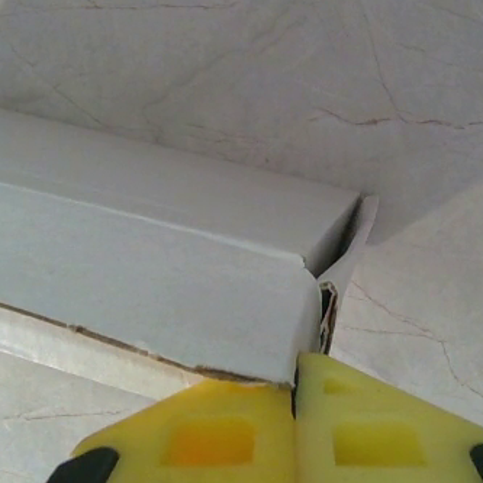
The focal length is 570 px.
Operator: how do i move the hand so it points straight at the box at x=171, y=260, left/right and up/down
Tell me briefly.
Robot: 2 cm to the left and 1 cm up, roughly.
